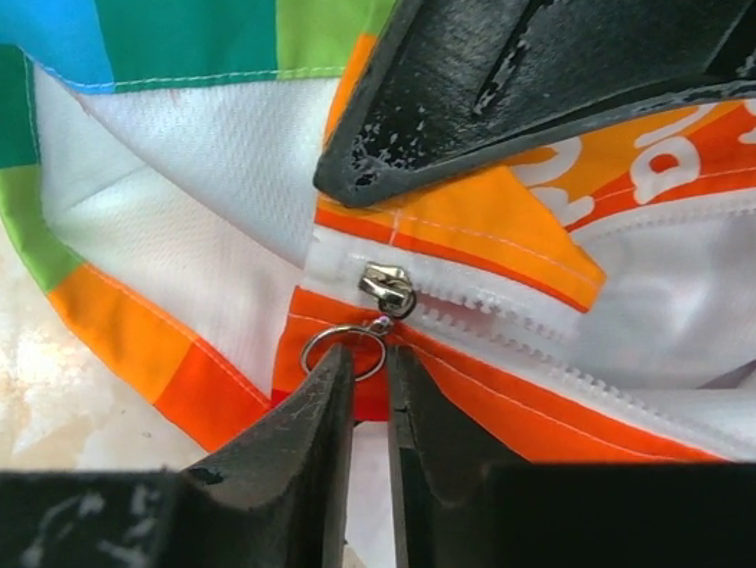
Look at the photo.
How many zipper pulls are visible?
Just one.

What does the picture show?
Black gripper fingers are close to a metal ring on the zipper of a white fabric item with bright orange, green and blue trim.

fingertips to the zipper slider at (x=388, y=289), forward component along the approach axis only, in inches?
Approx. 0.3 inches.

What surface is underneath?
It's a pale, off-white surface with some faint marks.

